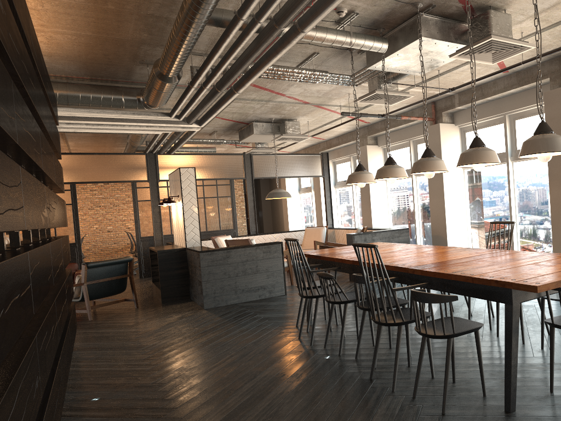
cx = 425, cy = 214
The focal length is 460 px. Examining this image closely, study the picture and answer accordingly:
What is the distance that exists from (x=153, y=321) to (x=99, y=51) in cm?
327

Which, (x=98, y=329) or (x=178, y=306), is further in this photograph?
(x=178, y=306)

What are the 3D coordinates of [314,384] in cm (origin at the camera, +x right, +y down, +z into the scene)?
(-82, 126, 338)

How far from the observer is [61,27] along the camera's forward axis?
412cm

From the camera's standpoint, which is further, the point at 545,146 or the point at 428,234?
the point at 428,234

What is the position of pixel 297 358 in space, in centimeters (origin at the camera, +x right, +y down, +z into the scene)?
(-111, 126, 399)

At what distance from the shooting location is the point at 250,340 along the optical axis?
4.67 m

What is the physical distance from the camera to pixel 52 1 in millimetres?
3641

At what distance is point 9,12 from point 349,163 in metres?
10.2

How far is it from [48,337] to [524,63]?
15.5 ft

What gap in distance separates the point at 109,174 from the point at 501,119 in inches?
310

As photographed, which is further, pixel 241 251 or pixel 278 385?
pixel 241 251

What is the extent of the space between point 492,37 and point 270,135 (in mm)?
6382

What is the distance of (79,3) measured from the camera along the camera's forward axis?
3699mm

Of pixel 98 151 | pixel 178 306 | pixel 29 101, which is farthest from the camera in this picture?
pixel 98 151

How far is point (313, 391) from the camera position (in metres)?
3.25

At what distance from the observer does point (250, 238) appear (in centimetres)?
1012

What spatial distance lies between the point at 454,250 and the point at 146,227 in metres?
8.97

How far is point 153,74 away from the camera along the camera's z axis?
486 centimetres

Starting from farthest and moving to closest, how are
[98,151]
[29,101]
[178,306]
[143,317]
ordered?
1. [98,151]
2. [178,306]
3. [143,317]
4. [29,101]

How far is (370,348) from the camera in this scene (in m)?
4.13

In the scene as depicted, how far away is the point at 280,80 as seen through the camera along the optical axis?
20.7ft

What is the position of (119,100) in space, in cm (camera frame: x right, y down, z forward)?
(-383, -144, 570)
